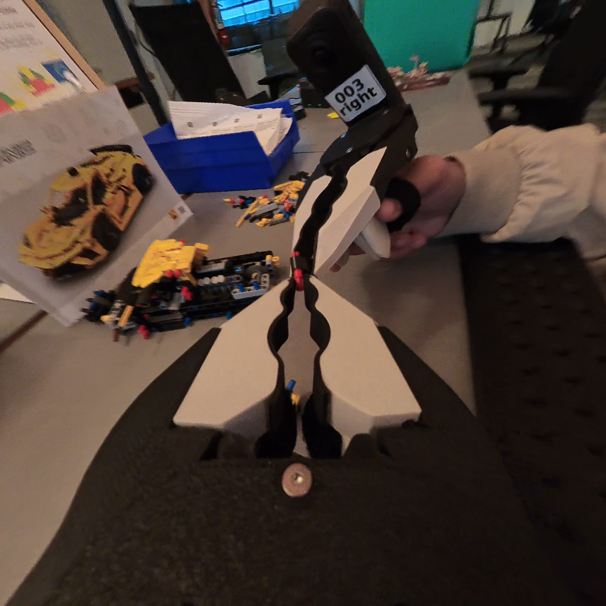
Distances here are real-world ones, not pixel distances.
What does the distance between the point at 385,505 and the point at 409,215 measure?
7.11 inches

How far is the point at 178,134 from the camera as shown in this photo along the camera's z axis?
59.6 centimetres

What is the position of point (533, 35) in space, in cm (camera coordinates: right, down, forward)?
(351.9, -408.1, 387.5)

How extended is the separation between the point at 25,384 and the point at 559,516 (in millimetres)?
444

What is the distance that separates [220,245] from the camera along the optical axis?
15.26 inches

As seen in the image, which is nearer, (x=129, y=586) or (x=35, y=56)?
(x=129, y=586)

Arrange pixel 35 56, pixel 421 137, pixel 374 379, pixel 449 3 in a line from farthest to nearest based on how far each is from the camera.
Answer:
pixel 449 3 > pixel 421 137 > pixel 35 56 > pixel 374 379

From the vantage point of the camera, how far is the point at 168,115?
3.44 metres

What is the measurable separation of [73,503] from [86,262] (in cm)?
36.8

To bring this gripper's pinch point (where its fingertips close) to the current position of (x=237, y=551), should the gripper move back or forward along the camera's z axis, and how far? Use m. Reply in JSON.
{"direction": "back", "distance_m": 0.112}

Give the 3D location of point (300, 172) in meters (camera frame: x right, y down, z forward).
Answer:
(-0.006, -0.263, 0.513)

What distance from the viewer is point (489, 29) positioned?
13.833 feet

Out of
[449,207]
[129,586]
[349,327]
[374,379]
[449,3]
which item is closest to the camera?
[129,586]

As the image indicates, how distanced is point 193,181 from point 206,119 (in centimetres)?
17.6

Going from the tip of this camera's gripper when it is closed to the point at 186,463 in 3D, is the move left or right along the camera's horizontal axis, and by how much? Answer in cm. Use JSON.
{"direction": "left", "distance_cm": 2.5}

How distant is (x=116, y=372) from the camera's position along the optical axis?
0.26 meters

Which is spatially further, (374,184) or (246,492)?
(374,184)

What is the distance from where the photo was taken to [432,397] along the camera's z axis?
0.230 feet

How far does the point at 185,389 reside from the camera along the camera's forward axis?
0.07 m

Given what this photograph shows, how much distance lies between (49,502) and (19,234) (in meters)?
0.26

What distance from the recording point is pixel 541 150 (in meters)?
0.22

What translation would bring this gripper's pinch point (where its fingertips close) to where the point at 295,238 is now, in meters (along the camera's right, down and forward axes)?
(-0.005, -0.030, 0.021)

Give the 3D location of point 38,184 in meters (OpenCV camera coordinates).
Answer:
(-0.291, -0.130, 0.280)

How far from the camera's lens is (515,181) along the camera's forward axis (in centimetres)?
22.7

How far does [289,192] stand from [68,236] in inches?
12.01

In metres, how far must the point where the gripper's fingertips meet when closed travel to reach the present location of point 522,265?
0.23
